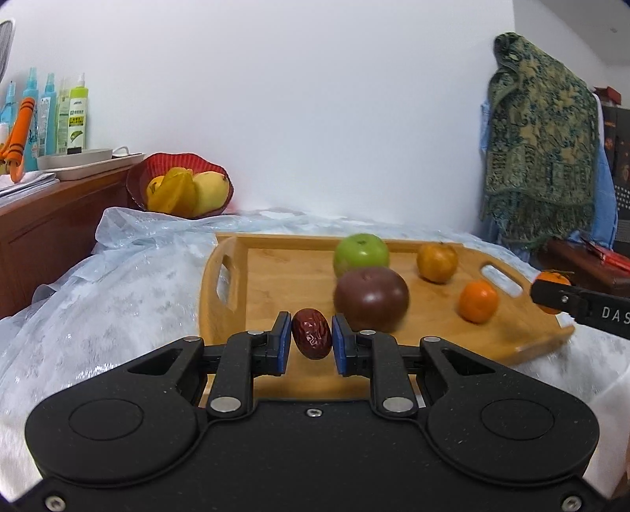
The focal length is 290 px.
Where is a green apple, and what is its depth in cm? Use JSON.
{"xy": [361, 253], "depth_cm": 28.4}
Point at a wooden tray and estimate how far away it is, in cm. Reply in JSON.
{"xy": [275, 275], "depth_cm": 32.3}
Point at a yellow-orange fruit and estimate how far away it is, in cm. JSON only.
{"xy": [437, 262], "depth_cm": 32.6}
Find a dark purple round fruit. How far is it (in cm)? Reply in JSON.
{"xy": [372, 298], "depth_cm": 22.7}
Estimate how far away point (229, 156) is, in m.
0.67
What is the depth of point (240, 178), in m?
0.69
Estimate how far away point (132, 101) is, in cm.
56.9
